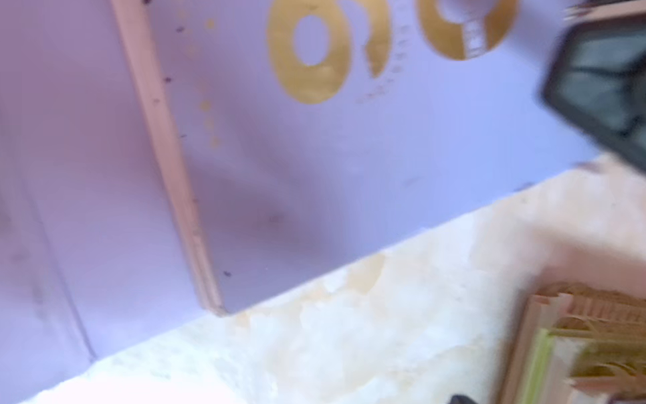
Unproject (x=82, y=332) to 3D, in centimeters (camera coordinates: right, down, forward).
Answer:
(-6.9, 3.5, 11.9)

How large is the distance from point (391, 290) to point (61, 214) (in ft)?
0.419

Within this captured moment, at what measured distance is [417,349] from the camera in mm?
206

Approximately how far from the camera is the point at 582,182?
25.4cm

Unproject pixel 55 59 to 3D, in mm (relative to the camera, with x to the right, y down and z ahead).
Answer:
(-68, -34, 100)

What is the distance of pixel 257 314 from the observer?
0.155 m

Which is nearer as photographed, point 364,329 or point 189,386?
point 189,386

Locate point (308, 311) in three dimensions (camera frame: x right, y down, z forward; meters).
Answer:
(-0.007, 0.036, 0.168)

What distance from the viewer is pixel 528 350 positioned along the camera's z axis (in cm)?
23.1

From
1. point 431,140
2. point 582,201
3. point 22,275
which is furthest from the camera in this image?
point 582,201

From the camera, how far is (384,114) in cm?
12.7

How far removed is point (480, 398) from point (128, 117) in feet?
0.661

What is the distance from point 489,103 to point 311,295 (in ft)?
0.266

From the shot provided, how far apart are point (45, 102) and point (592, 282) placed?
0.273 meters

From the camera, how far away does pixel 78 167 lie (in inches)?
4.29

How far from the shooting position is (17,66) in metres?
0.095

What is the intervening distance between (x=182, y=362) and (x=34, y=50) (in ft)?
0.322

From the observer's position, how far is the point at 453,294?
21.3 cm

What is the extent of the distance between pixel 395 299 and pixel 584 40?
0.115m

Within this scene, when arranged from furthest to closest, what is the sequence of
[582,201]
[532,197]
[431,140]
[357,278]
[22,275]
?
[582,201] → [532,197] → [357,278] → [431,140] → [22,275]

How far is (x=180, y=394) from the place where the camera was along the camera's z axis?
142 mm

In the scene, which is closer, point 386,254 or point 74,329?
point 74,329
